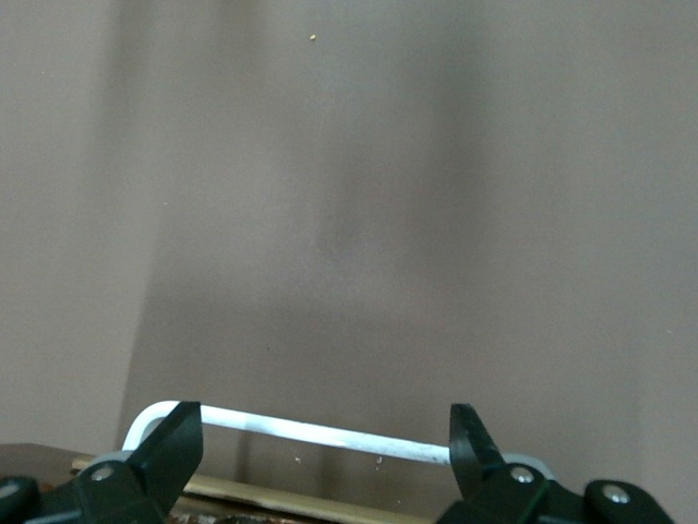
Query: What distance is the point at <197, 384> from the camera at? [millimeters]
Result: 299
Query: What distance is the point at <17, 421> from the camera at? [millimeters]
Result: 308
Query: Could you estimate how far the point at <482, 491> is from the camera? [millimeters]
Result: 98
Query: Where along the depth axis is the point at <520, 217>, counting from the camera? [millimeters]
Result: 297
